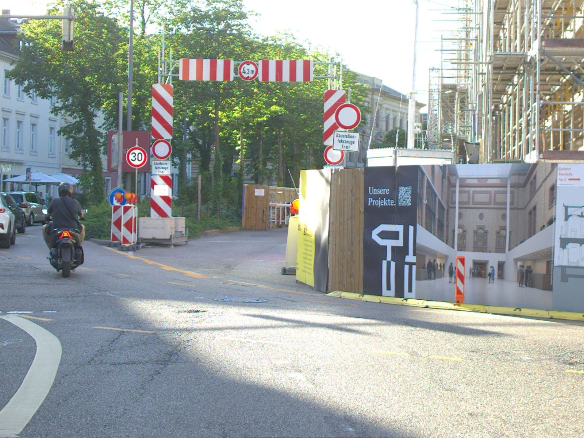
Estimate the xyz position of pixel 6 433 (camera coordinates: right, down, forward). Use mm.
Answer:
(-1845, 1376, 8095)

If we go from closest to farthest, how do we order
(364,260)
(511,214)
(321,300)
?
1. (511,214)
2. (321,300)
3. (364,260)

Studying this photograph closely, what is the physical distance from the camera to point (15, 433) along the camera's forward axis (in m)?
8.06

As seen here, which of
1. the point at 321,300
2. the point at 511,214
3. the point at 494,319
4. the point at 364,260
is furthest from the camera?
the point at 364,260

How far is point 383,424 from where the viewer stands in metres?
8.46

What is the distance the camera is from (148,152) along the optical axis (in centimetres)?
3530

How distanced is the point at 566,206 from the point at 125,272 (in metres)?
9.51

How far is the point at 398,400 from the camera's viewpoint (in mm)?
9571

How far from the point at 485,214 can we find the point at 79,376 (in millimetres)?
8299

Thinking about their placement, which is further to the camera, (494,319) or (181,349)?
(494,319)

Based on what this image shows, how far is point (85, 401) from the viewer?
9374 mm

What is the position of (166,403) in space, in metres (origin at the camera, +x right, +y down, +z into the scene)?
(-0.93, 1.37, 9.32)

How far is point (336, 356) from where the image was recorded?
1207 centimetres

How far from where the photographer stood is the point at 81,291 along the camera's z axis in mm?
19284

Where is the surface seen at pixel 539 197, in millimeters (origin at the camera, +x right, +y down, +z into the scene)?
(3331, -291, 16836)

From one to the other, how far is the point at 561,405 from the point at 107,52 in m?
47.2

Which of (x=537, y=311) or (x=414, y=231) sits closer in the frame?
(x=537, y=311)

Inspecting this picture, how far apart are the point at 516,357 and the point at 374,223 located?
287 inches

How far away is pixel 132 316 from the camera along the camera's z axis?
1588 centimetres

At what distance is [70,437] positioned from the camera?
8025 mm

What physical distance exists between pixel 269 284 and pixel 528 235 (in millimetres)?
5671

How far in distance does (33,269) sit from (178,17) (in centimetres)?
3159
